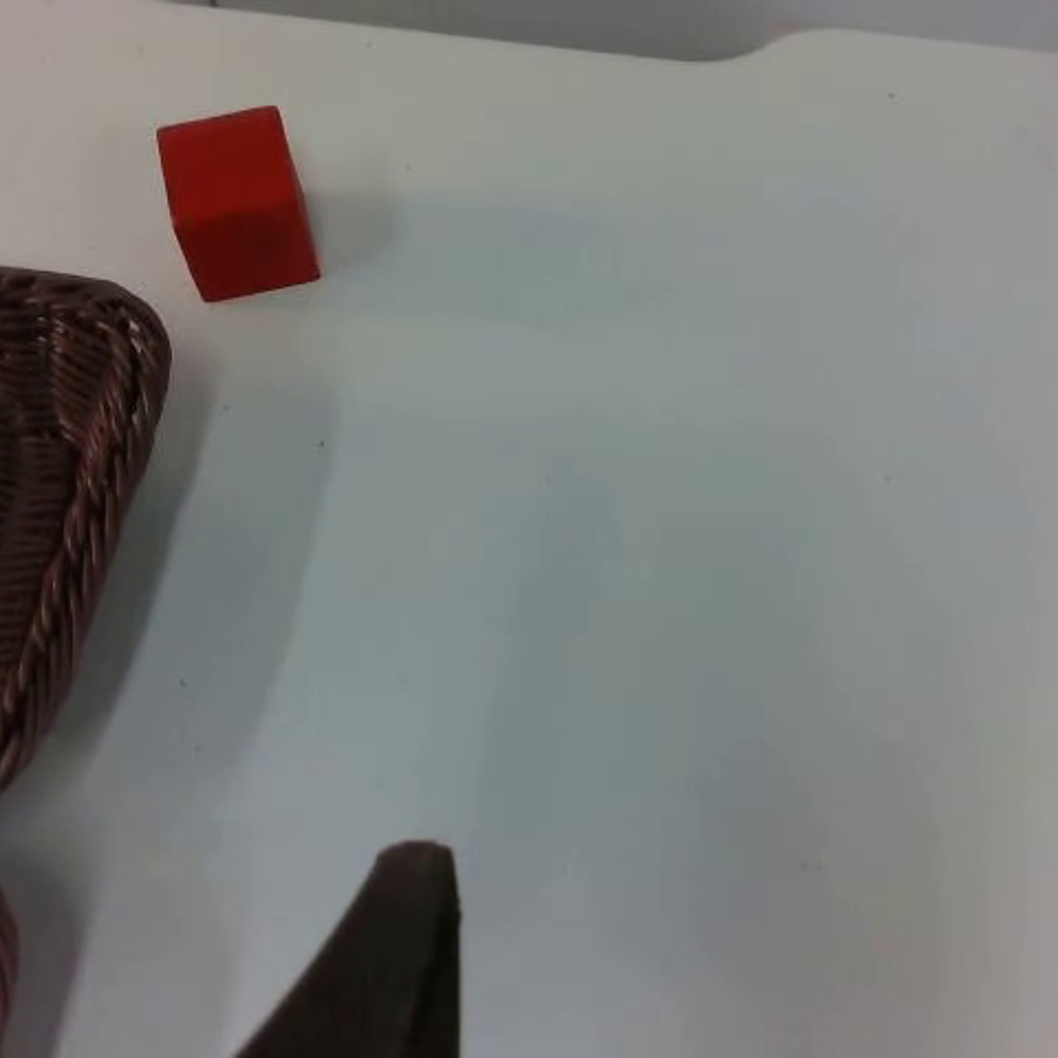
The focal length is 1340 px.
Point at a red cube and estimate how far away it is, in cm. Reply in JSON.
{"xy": [232, 177], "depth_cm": 51.4}
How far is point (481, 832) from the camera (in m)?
0.45
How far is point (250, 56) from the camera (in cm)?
61.1
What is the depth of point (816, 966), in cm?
42.2
